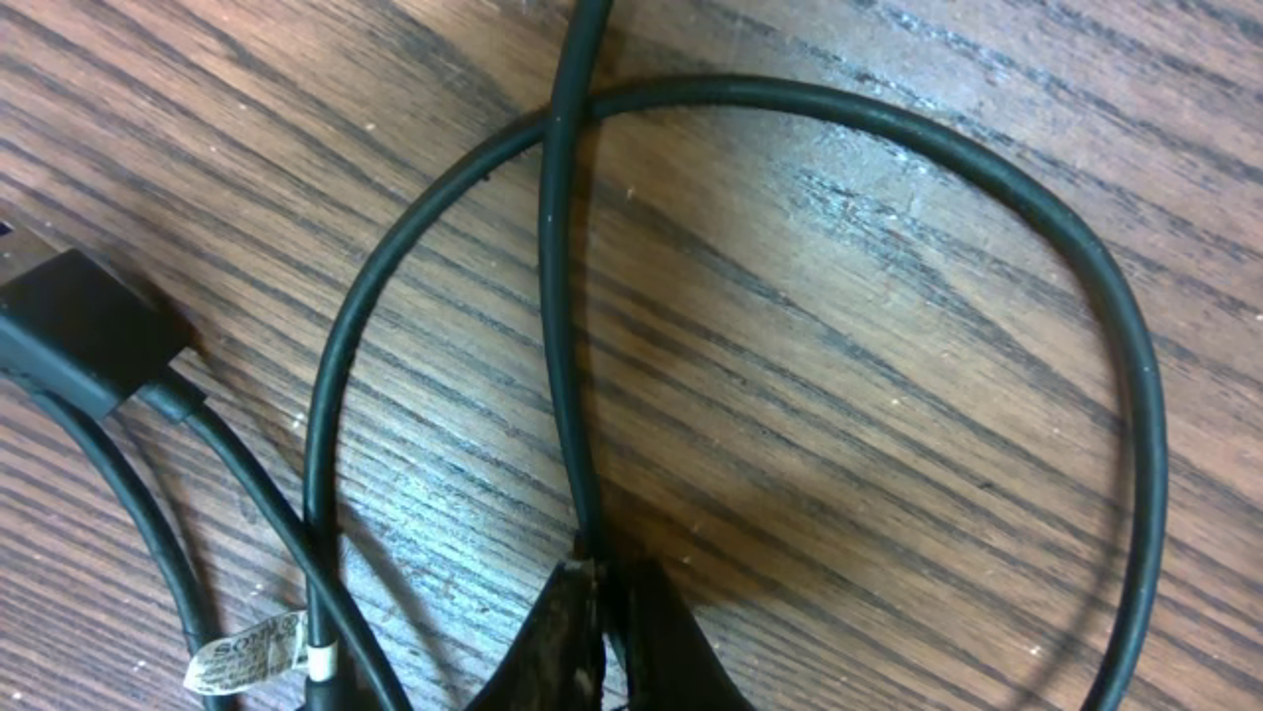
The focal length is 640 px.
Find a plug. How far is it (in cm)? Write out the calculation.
Pixel: (89, 338)
Edge pixels: (36, 388), (102, 269)
Apparent size = sqrt((102 - 36)**2 + (388 - 269)**2) = 136 px
Real size ~ 1.7 cm
Depth = focal length * real size / apparent size = 640 * 1.7 / 136 = 8.0 cm
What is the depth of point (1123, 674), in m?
0.09
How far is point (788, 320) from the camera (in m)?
0.09
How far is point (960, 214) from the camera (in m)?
0.08
